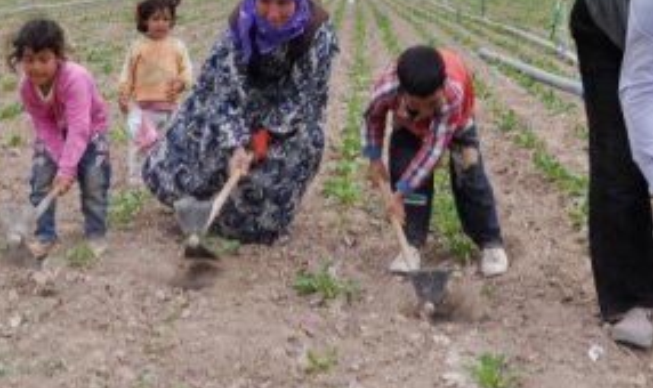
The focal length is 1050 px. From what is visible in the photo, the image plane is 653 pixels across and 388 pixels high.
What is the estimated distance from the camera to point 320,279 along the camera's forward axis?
4749 mm

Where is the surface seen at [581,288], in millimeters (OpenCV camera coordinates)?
(1150, 424, 4842)

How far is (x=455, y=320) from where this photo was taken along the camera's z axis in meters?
4.54

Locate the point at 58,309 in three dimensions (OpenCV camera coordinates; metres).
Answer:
(-1.14, 0.49, 4.44)

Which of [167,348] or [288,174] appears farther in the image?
[288,174]

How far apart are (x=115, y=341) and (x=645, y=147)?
2.12 metres

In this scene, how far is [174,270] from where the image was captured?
4.94 meters

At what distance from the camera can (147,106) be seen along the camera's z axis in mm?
6342

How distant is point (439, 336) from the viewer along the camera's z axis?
4324mm

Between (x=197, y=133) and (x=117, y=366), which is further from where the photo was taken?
(x=197, y=133)

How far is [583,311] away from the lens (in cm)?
456

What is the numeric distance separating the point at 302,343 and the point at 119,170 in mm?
3289

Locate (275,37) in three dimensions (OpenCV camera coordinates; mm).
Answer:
(-246, -749, 4973)

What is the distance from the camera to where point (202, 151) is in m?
5.28

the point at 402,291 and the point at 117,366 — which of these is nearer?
the point at 117,366

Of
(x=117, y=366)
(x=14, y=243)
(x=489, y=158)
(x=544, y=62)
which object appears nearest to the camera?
(x=117, y=366)

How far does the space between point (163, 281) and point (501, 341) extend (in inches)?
61.1

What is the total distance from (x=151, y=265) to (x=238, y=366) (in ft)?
3.91

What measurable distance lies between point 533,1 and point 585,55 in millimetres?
33916

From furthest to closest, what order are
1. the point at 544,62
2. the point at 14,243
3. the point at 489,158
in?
the point at 544,62, the point at 489,158, the point at 14,243

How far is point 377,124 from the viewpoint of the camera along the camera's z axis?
4791mm

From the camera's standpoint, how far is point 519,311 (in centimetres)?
459

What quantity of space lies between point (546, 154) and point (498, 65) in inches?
257
